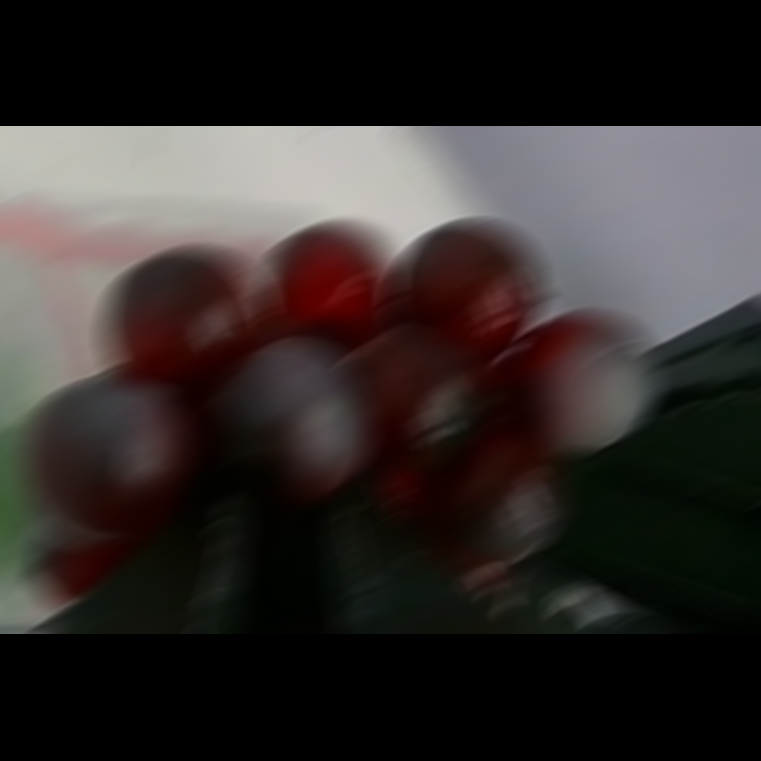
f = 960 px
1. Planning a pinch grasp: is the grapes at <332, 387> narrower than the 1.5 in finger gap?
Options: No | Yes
Yes
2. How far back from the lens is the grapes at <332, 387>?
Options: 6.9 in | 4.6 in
4.6 in
